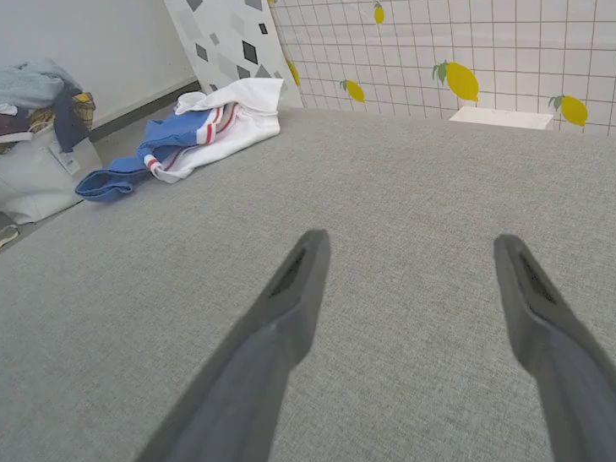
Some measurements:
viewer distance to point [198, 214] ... 0.41m
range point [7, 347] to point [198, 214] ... 0.17m
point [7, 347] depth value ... 0.36m
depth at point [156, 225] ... 0.42m
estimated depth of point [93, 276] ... 0.38m
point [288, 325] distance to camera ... 0.09m
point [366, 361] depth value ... 0.23m
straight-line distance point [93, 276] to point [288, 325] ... 0.34m
